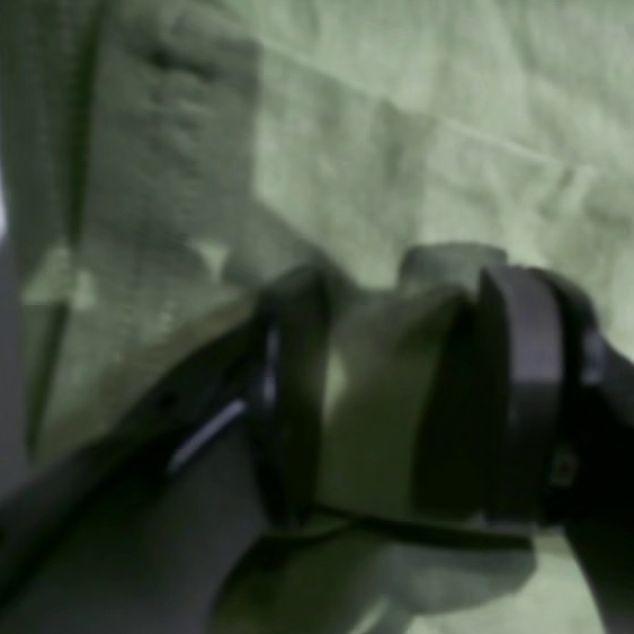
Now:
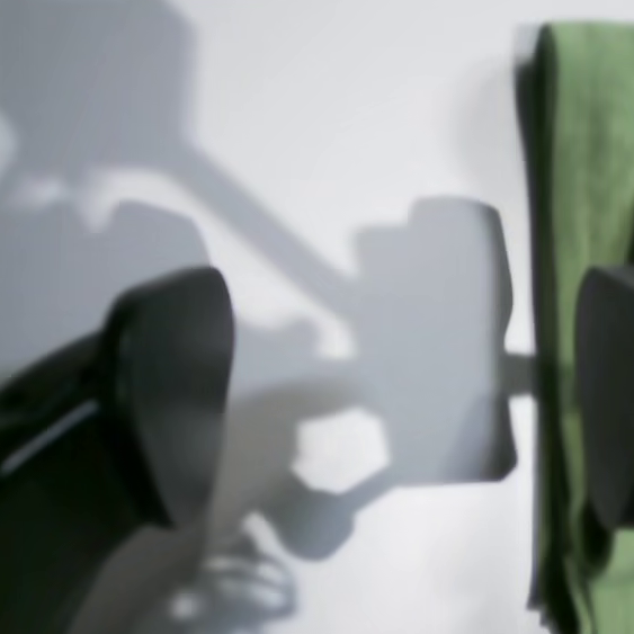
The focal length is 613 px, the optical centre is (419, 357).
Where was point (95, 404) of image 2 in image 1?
on the gripper
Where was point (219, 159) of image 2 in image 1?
out of view
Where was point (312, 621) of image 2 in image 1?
out of view
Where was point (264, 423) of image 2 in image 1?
out of view
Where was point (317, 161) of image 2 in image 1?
out of view
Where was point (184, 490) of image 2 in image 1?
on the gripper
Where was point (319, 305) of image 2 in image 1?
out of view
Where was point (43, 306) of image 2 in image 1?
out of view
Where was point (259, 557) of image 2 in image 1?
out of view
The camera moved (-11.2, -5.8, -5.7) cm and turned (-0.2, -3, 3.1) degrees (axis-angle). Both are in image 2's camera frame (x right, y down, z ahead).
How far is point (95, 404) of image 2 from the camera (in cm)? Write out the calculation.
Same point in image 1: it moves with the camera, so can't triangulate
Depth by eye ≈ 7.3 cm
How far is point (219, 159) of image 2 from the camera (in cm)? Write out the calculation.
Same point in image 1: out of view, so can't triangulate
Depth by eye ≈ 15.2 cm
